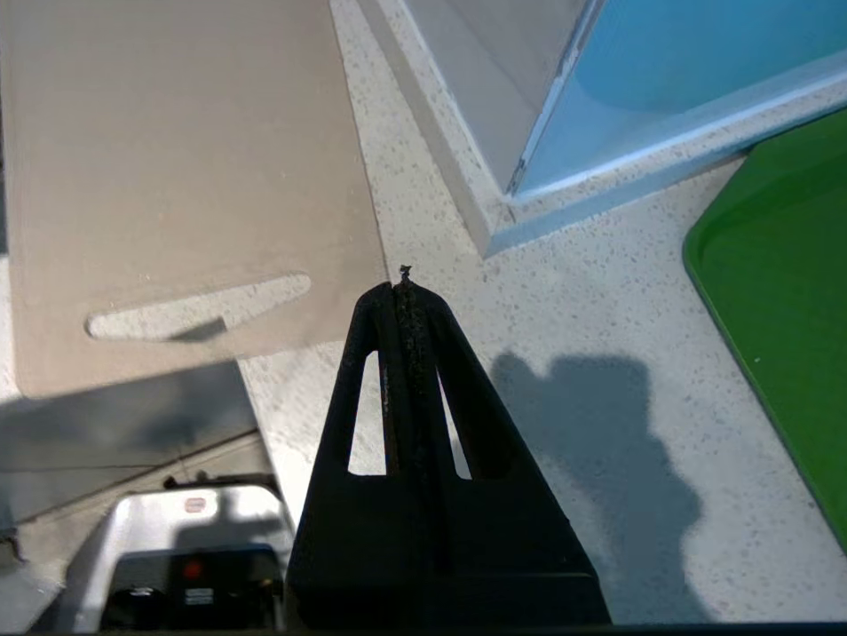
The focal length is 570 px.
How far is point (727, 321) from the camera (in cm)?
34.5
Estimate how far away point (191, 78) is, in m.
0.412
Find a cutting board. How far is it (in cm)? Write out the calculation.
Location: (174, 159)
Endpoints: (7, 199), (369, 181)
Size in pixels = √((369 − 7)² + (199 − 181)²) = 362 px
Physical size ≈ 25.7 cm
Distance = focal length × physical size ÷ size in pixels = 570 × 25.7 ÷ 362 = 40.5 cm
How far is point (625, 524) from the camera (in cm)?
32.6
